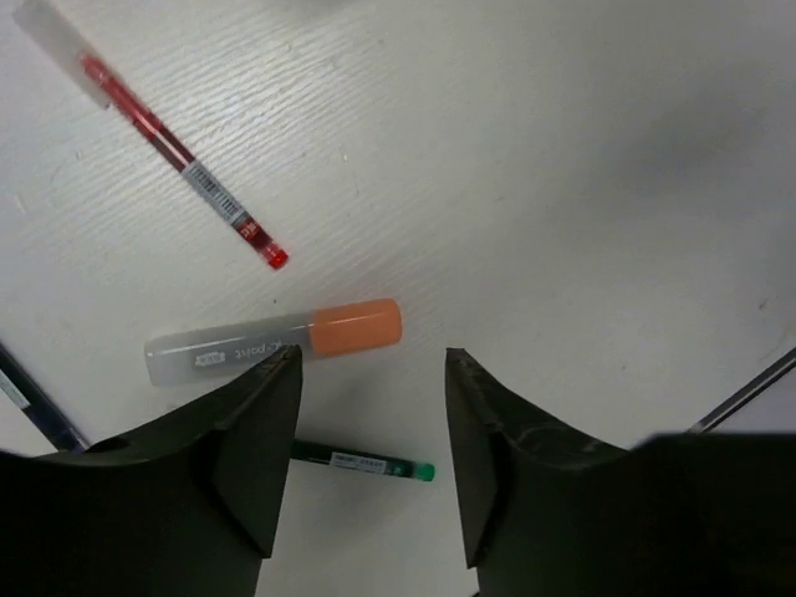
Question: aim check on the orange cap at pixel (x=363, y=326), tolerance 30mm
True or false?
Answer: false

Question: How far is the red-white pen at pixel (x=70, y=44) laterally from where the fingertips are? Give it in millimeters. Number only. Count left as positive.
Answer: 126

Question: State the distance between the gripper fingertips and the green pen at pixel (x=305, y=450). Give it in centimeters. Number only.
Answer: 11.7

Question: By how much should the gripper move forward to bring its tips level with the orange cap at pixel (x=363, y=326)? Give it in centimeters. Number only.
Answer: 5.8

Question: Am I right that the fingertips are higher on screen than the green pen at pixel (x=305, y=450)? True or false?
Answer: true

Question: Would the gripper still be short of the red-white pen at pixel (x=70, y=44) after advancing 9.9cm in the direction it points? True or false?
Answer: true

